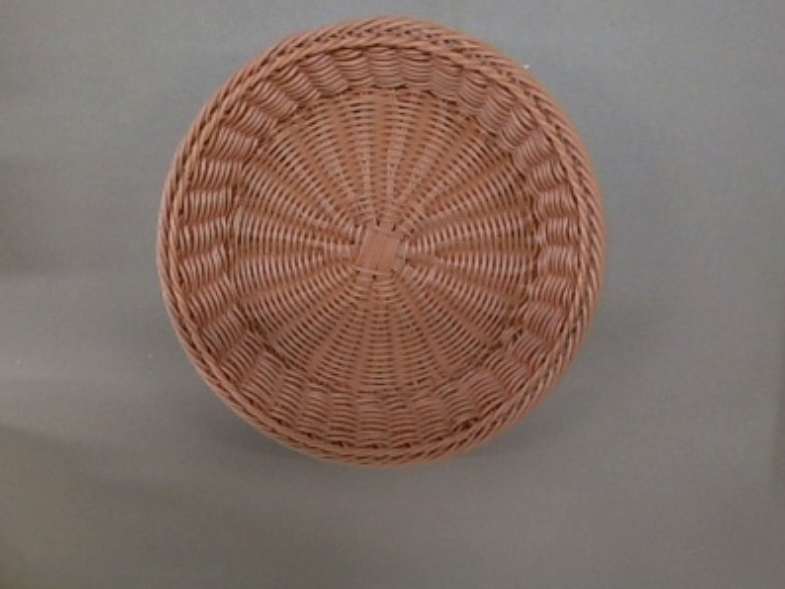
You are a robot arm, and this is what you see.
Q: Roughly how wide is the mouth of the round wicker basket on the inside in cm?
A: Roughly 27.3 centimetres.
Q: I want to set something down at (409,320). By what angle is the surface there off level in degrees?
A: Roughly 1 degree.
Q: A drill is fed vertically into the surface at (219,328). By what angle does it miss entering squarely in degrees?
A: Roughly 57 degrees.
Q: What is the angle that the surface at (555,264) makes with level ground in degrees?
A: Roughly 56 degrees.
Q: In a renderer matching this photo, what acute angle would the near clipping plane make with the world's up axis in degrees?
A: Roughly 80 degrees.
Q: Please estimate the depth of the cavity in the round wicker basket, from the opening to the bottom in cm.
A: Roughly 4.6 centimetres.
